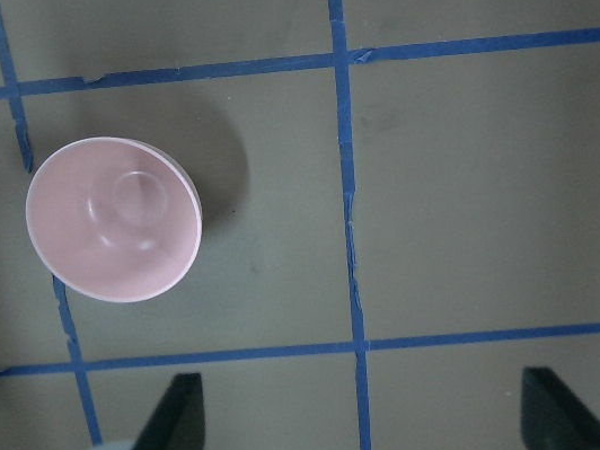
Would moving the gripper 50 centimeters in its pointing direction leave it still before the bowl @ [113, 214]? Answer: no
Is the target, the bowl, left or right of where the fingers are? Answer: left
wrist view, fingers at the bowl, up or down? Answer: up
